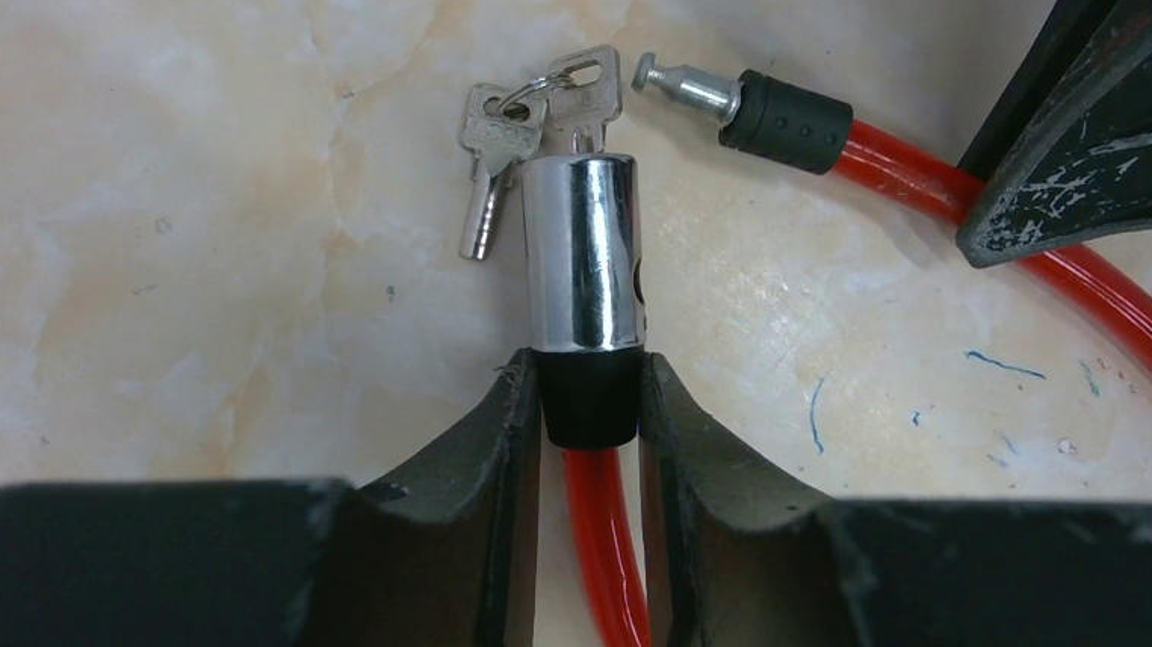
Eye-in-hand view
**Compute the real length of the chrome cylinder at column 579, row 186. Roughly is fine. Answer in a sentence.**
It's 4 cm long.

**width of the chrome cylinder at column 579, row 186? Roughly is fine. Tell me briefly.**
Close to 2 cm.

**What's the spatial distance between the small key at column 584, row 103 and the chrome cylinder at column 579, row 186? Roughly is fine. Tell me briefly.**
Roughly 3 cm in a straight line.

